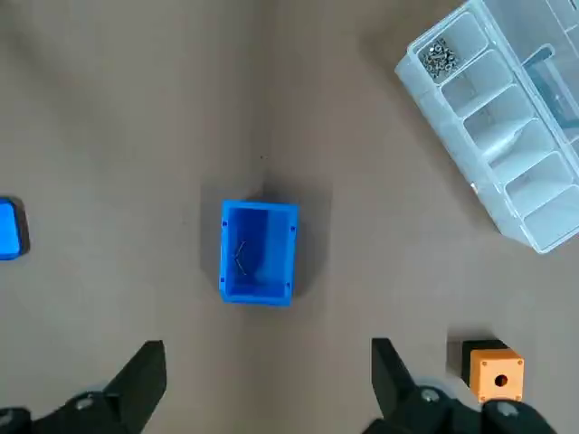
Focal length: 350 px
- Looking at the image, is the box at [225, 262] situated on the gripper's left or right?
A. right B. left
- B.
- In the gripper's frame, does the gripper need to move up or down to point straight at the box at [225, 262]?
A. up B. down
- B.
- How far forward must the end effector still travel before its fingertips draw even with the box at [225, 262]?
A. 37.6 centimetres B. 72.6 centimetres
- A.
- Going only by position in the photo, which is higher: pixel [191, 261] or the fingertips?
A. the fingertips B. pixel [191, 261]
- B.
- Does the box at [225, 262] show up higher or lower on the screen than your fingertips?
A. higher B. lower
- A.
